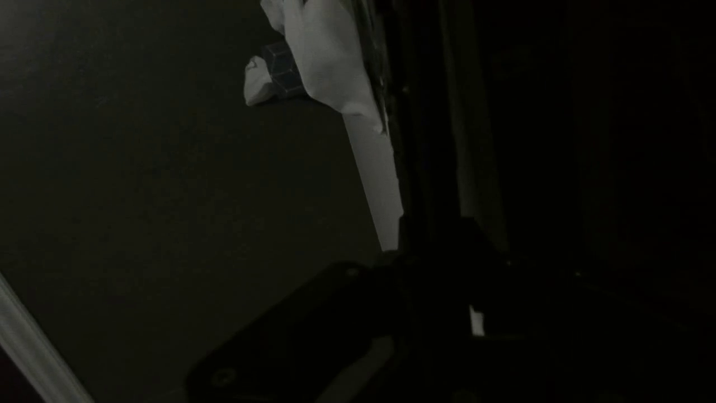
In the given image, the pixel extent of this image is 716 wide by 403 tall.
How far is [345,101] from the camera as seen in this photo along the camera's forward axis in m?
0.482

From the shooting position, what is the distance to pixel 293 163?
104.5cm

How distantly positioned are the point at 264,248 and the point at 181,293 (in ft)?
0.793

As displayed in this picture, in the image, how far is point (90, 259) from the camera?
3.299 feet

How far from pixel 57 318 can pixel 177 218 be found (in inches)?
15.49

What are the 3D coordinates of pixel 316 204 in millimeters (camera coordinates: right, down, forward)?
(-115, 4, 1085)

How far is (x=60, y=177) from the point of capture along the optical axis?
3.100ft

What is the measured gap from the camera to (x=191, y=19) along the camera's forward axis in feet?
3.018

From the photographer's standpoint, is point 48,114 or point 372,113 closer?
point 372,113

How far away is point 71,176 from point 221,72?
16.57 inches

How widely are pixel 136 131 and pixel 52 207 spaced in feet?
0.872

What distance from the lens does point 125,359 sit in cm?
109.2

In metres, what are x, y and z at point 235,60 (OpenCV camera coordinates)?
(-0.292, -0.333, 0.959)

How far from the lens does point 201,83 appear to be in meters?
0.956

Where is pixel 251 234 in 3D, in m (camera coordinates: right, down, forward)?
(-0.283, 0.081, 1.072)

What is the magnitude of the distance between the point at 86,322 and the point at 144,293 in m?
0.161

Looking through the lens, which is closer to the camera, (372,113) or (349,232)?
(372,113)

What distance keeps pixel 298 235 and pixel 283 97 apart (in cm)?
37.2

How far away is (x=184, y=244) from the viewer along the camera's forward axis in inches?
41.05

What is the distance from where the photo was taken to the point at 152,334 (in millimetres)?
1088
